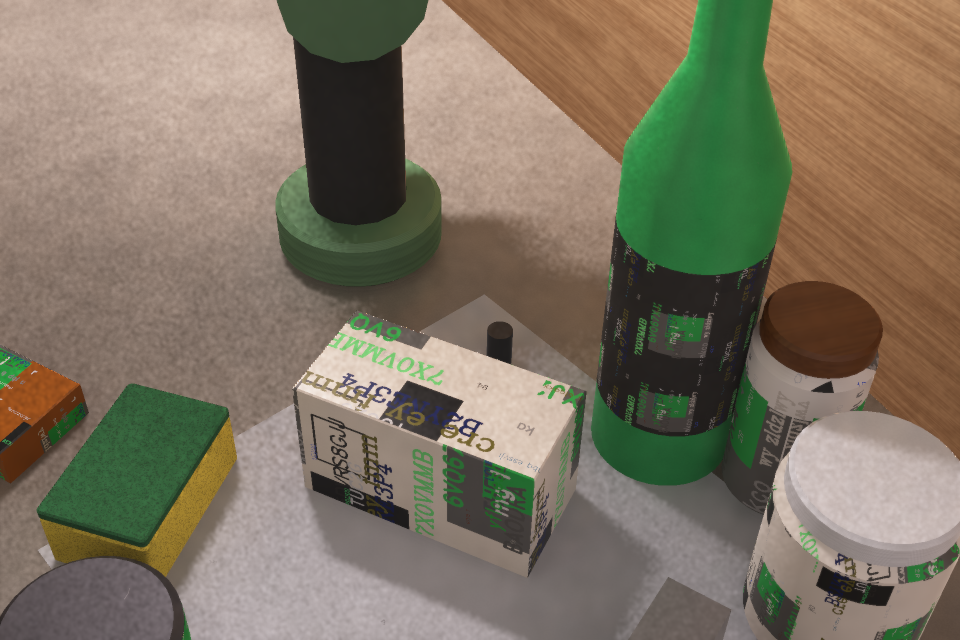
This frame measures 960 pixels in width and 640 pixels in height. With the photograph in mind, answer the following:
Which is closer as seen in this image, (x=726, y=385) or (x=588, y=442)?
(x=726, y=385)

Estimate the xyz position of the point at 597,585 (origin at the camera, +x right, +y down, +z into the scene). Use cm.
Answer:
(5.8, 13.2, 60.1)

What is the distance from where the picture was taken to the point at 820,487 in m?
0.511

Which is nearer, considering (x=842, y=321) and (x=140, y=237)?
(x=842, y=321)

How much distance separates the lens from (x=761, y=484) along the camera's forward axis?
0.614 m

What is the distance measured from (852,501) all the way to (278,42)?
639 mm

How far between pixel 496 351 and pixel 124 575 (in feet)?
0.801

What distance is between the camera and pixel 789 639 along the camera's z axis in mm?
550

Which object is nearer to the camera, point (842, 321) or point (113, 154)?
point (842, 321)

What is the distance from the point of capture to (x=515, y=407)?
1.911 feet

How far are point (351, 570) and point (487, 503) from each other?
3.24 inches

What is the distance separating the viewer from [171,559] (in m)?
0.600

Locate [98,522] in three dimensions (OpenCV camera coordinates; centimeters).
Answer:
(-18.1, 9.6, 57.4)

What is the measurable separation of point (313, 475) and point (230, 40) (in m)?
0.473

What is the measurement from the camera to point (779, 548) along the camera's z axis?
530mm

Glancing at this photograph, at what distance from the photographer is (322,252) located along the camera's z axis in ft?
2.430

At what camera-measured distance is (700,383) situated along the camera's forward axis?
0.594m
